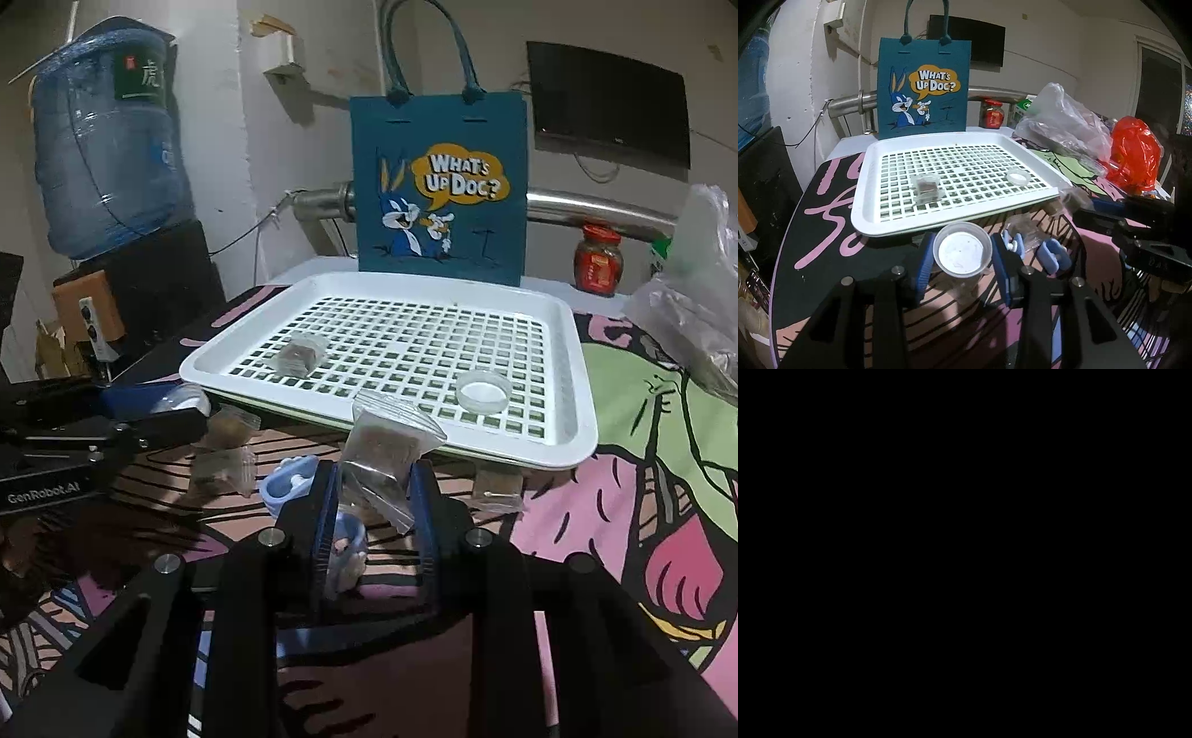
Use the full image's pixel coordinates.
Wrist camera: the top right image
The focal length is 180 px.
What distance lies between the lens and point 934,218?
6.52 inches

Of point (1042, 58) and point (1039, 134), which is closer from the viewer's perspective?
point (1039, 134)

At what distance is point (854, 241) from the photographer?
0.170 metres

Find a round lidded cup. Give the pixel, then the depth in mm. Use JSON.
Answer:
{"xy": [962, 251], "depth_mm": 118}

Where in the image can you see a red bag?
[1134, 156]

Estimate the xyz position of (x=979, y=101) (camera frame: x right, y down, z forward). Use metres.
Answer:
(0.062, -0.335, 0.581)

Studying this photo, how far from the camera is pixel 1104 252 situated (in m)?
0.173

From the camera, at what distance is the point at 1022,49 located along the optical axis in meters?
1.350

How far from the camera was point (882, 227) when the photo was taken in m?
0.151

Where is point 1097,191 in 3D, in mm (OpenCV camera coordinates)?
(297, -1, 299)

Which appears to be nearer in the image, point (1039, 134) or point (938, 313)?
point (938, 313)

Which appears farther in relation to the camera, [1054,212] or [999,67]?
[999,67]

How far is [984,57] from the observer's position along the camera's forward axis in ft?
4.184

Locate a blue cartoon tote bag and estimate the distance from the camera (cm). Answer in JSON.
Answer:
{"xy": [922, 88], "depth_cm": 40.7}

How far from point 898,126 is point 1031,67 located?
190.9 centimetres

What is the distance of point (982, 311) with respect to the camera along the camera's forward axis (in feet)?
0.414

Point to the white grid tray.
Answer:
(885, 218)

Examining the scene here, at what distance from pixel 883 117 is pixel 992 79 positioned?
1.541 m

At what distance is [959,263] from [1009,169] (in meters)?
0.231

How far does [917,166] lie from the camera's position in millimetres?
300

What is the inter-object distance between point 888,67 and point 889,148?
0.748 feet
